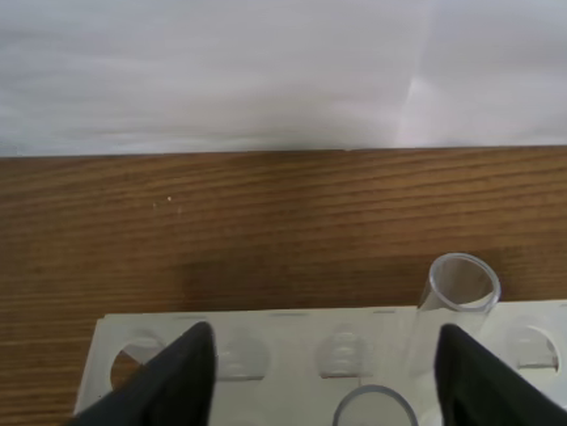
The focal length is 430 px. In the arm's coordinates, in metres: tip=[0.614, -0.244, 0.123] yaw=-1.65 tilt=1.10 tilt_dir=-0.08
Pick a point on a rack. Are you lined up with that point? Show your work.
Rack: pixel (304, 389)
Going straight down, the gripper lands at: (323, 384)
Error right in the picture ~ -0.005 m
Error up in the picture ~ -0.001 m
Picture right, in the arm's axes = (cos(yaw), sin(yaw)) = (cos(-1.65), sin(-1.65)) = (-0.079, -0.997)
Picture up, in the arm's axes = (-sin(yaw), cos(yaw)) = (0.997, -0.079)
Move = error right * picture right + error up * picture up = -0.005 * (-0.079, -0.997) + (-0.001) * (0.997, -0.079) = (-0.001, 0.005) m
New position = tip + move = (0.614, -0.244) + (-0.001, 0.005) = (0.613, -0.239) m
Distance to move = sqrt((-0.001)**2 + 0.005**2) = 0.005 m
Lined up (within 0.02 m)? 0.005 < 0.02, so yes
